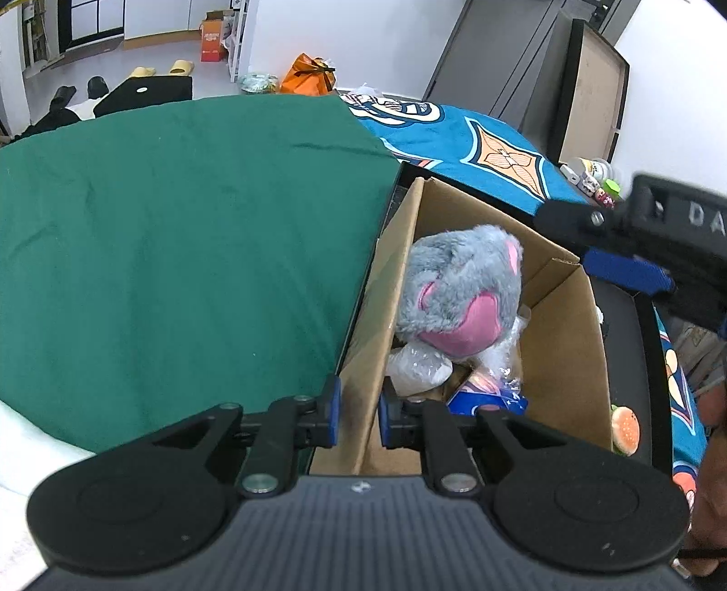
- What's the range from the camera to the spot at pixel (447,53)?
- 52.1 in.
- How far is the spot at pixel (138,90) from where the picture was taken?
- 29.9 in.
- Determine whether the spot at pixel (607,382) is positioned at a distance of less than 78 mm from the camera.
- No.
